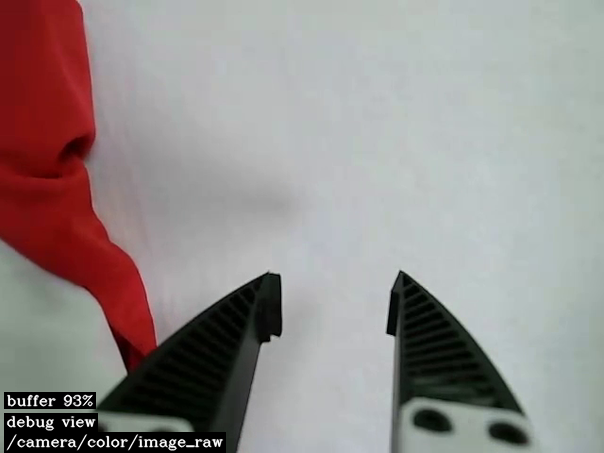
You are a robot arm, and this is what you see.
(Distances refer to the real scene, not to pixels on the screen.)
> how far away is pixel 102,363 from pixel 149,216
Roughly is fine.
Between pixel 149,216 and pixel 102,363, the distance is 2 in.
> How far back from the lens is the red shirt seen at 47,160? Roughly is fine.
In this image, the depth of the red shirt seen at 47,160 is roughly 5 in.
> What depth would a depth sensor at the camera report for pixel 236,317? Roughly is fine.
Measured from the camera, pixel 236,317 is 4 in away.
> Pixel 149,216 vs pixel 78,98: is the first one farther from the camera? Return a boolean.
True
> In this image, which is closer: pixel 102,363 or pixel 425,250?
Comparing pixel 102,363 with pixel 425,250, the nearer to the camera is pixel 102,363.
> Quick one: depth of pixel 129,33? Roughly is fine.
Seen from the camera, pixel 129,33 lies at a depth of 6 in.
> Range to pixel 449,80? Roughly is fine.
Relative to the camera, pixel 449,80 sits at a depth of 6 in.
